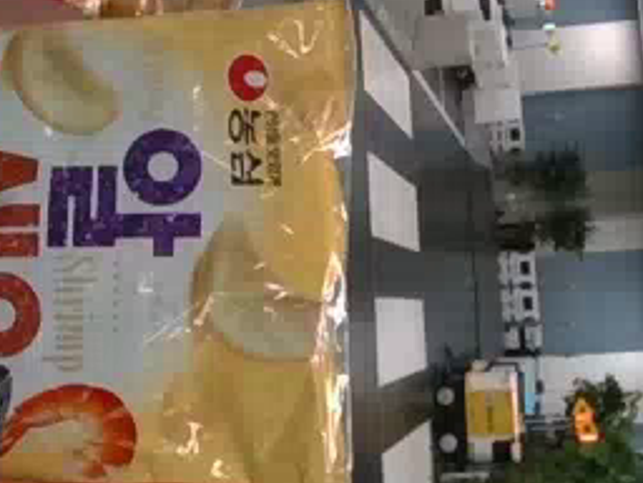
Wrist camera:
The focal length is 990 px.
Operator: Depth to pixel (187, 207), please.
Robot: 354mm
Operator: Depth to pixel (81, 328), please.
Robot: 352mm
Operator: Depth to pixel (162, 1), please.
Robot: 431mm
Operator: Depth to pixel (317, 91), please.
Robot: 371mm
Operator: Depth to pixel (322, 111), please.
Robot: 371mm
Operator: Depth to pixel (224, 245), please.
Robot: 355mm
